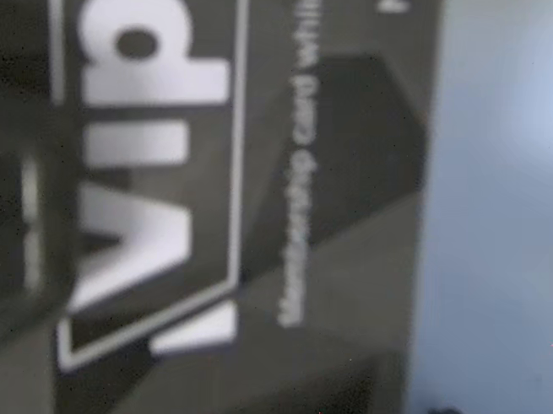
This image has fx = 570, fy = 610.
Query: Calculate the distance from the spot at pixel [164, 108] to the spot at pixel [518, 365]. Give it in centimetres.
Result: Just about 7.8 centimetres.
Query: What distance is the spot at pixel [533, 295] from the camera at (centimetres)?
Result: 9.6 centimetres, roughly.
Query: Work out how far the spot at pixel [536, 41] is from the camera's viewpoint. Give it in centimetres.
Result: 9.1 centimetres from the camera.
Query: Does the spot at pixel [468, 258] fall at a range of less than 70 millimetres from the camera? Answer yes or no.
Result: No
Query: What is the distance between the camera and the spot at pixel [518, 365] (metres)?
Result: The depth is 0.098 metres.
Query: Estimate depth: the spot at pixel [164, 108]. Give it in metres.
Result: Around 0.045 metres.
